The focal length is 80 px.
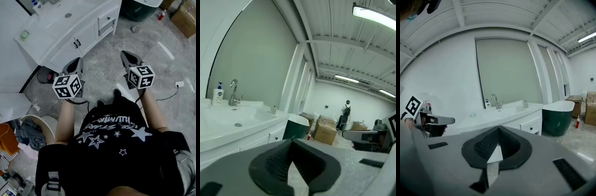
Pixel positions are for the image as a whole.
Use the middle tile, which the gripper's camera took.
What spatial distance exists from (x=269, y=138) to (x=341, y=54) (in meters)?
3.274

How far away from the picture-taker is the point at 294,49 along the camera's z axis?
193.3 cm

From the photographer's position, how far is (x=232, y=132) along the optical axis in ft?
0.809

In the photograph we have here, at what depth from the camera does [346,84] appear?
13.761 feet

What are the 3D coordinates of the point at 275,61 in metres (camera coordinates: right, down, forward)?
(-0.426, -0.722, 1.376)

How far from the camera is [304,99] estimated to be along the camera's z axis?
3613mm

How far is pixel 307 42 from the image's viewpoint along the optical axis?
2.169 m

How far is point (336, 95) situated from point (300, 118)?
3469 mm

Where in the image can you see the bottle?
[218, 93]

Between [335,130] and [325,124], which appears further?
[325,124]

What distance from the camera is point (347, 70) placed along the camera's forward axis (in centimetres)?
316.4

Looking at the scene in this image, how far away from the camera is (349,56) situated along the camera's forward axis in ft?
7.575

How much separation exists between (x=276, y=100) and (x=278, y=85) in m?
0.351

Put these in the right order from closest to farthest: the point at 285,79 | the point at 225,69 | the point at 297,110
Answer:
the point at 225,69 < the point at 285,79 < the point at 297,110

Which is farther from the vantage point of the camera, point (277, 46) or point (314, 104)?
point (314, 104)

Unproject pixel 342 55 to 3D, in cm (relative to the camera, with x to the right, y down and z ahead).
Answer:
(166.5, -157.9, 246.3)

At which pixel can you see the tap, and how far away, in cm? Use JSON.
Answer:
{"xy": [233, 92], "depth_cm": 59.1}

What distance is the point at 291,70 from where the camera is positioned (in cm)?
195.3

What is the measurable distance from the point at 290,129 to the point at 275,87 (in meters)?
0.947
